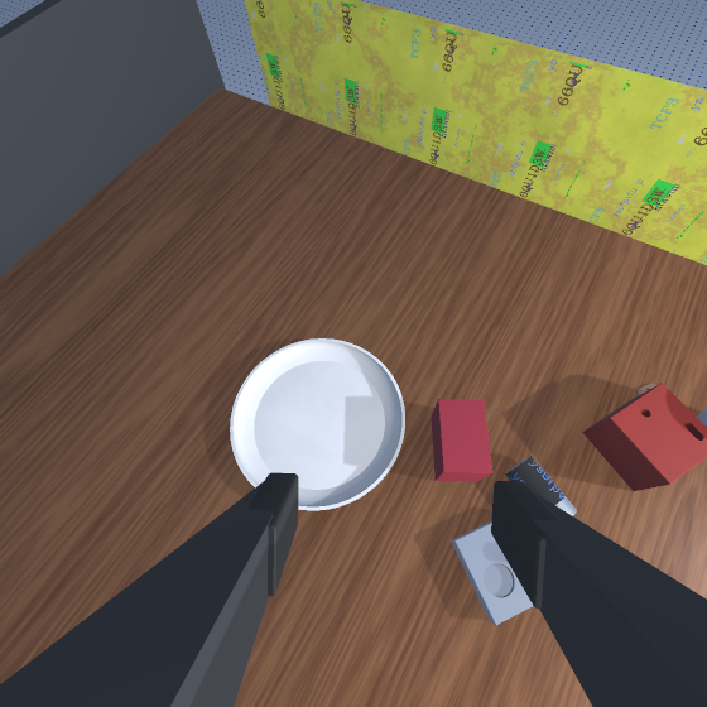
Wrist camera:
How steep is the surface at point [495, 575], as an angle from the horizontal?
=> 0 degrees
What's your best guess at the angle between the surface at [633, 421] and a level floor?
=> 0 degrees
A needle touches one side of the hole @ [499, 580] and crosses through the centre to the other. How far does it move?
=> 0.027 metres
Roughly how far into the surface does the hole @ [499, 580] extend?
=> 0.006 metres
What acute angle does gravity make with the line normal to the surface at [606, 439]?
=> 90 degrees
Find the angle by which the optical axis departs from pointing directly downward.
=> 26 degrees
